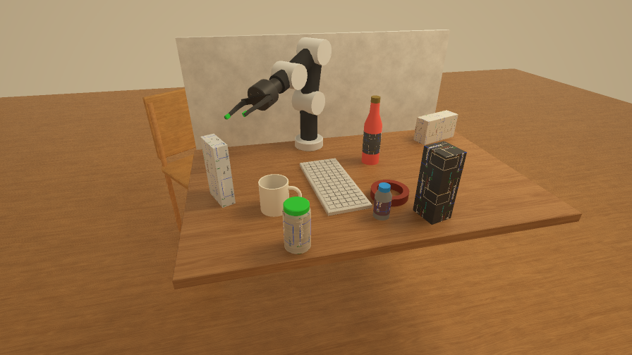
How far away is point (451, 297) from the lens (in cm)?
168.5

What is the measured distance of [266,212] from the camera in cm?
91.6

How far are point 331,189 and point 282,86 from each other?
0.369 m

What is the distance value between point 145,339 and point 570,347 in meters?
1.831

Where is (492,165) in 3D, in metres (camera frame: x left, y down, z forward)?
(-0.609, -0.040, 1.174)

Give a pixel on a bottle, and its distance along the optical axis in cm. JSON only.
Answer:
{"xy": [372, 134], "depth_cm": 112.0}

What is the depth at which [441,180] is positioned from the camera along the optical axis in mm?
820

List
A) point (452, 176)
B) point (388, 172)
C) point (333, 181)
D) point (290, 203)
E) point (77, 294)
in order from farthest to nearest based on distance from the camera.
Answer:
point (77, 294) → point (388, 172) → point (333, 181) → point (452, 176) → point (290, 203)

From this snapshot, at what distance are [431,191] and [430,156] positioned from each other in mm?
94

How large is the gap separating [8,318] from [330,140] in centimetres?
169.6

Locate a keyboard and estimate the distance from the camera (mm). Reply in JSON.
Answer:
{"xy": [334, 187], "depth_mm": 1018}

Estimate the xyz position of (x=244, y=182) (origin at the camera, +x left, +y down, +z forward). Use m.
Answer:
(0.226, 0.014, 1.075)

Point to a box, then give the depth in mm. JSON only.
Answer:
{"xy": [218, 169], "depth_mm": 894}

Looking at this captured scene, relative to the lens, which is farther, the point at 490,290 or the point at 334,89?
the point at 490,290

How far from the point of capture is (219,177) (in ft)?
2.974

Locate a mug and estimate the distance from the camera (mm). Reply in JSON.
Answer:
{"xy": [274, 196], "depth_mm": 884}

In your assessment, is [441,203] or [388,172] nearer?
[441,203]

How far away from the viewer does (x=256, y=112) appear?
1399mm

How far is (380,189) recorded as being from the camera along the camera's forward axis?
87.0cm

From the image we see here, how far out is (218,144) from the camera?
88.0 cm

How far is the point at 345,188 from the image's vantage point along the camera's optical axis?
1.011 m
